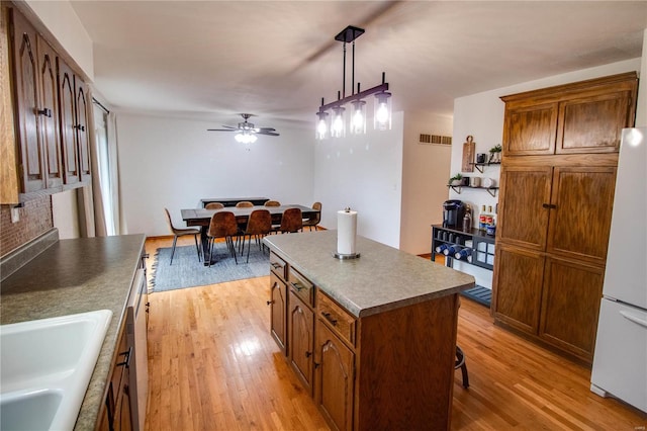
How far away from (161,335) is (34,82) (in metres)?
2.18

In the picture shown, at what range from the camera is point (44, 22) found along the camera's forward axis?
5.07 ft

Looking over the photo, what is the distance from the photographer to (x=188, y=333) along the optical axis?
2949mm

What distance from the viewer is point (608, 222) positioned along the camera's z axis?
91.1 inches

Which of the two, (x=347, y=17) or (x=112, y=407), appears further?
(x=347, y=17)

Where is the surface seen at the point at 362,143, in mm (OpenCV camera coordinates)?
(733, -1362, 6211)

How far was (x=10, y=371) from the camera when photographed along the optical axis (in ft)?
3.76

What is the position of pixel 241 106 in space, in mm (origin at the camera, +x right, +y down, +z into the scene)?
(-1241, -1637, 4965)

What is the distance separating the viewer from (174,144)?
6605 mm

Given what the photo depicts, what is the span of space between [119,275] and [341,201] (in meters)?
5.45

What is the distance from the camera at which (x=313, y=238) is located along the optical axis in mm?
2688

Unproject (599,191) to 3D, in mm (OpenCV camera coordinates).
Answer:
(1984, -170, 2365)

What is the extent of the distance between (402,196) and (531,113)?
2611 millimetres

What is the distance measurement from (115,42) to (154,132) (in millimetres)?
4248

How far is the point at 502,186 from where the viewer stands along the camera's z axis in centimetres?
302

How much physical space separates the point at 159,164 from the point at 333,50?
5.20 m

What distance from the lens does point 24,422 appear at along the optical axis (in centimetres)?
89

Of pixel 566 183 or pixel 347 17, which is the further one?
pixel 566 183

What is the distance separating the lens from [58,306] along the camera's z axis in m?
1.41

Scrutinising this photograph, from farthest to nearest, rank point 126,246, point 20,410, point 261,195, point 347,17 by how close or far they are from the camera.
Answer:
1. point 261,195
2. point 126,246
3. point 347,17
4. point 20,410

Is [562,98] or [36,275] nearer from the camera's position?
[36,275]

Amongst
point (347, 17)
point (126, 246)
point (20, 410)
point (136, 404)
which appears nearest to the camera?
point (20, 410)

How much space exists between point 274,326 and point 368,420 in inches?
50.1
